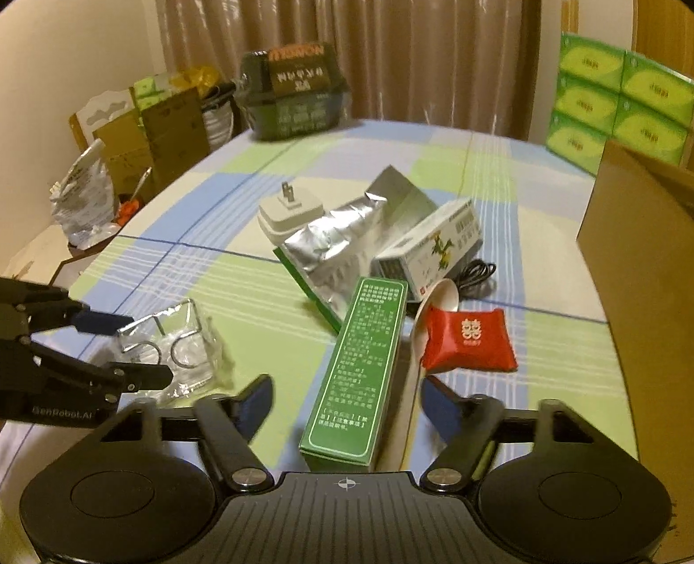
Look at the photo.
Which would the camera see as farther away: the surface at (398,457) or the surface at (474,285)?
The surface at (474,285).
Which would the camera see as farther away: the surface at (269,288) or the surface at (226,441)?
The surface at (269,288).
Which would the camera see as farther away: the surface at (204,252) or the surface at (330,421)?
The surface at (204,252).
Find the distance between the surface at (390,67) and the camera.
Approximately 120.9cm.
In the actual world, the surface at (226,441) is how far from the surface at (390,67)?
Approximately 150.6cm.
